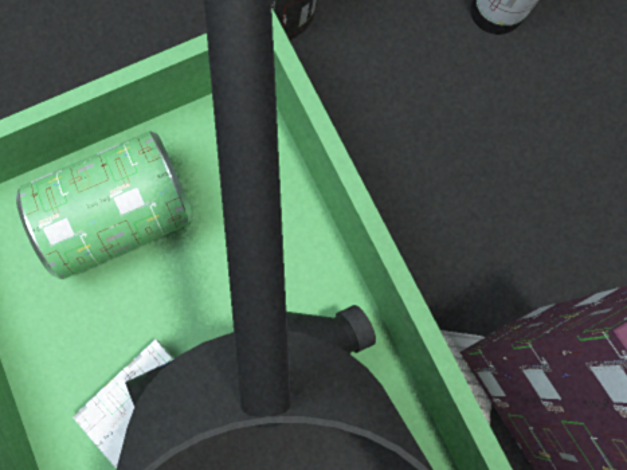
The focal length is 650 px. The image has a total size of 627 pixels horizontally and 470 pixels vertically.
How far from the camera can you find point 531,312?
0.510 m

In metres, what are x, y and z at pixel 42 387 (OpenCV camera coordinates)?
(-0.202, 0.114, 0.462)

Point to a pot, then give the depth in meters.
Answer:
(286, 466), 0.386 meters

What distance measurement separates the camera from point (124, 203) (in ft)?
1.403

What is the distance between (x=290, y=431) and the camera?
0.381 meters

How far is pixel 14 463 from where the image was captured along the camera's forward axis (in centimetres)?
40.8

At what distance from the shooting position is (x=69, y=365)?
468 mm

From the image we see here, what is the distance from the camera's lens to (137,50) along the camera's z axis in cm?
53.2

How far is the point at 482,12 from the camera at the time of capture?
1.808 feet

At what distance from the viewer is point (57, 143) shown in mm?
475

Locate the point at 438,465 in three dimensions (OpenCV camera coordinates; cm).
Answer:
(8.5, 16.2, 48.3)
